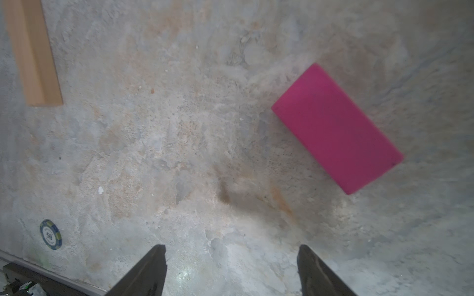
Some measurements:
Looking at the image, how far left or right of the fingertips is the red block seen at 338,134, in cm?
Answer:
Right: 5.4 centimetres
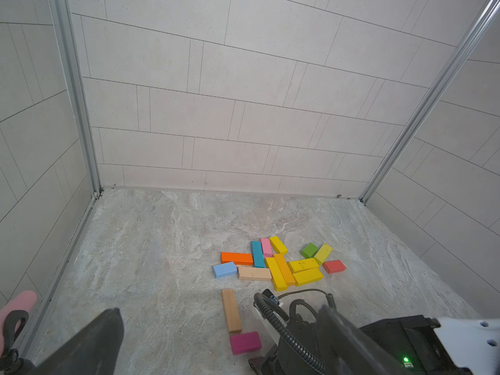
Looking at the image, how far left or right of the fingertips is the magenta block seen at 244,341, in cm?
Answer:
Right: 4.8 centimetres
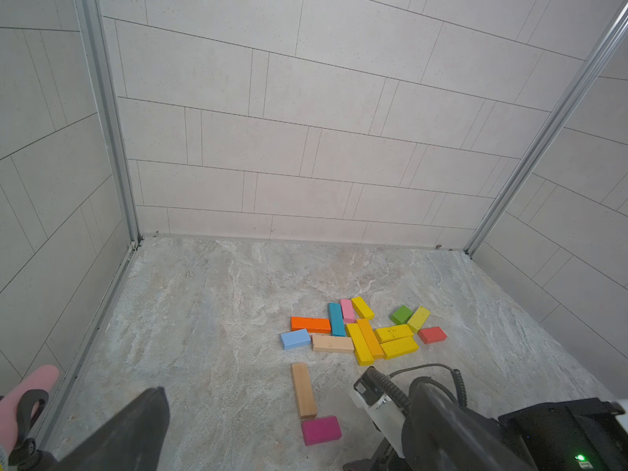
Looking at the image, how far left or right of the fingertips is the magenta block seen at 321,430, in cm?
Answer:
Right: 4.8 centimetres
